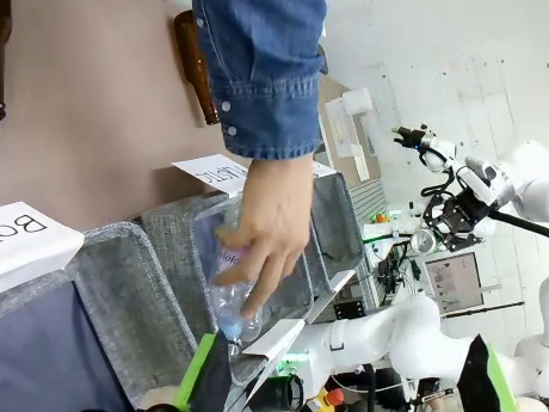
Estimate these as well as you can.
- closer to camera: the spot at pixel 474,43 or the spot at pixel 12,305?
- The spot at pixel 12,305
- Is the spot at pixel 166,291 less than 0.53 metres out from the lens? Answer yes or no.
- Yes
- The spot at pixel 401,118 or the spot at pixel 425,326, which one's closer?
- The spot at pixel 425,326
- What depth does the camera see the spot at pixel 500,6 at (meters)?
- About 2.56 metres
- Can you tell how far the spot at pixel 353,43 is from the camera (meters)?
- About 3.06 metres
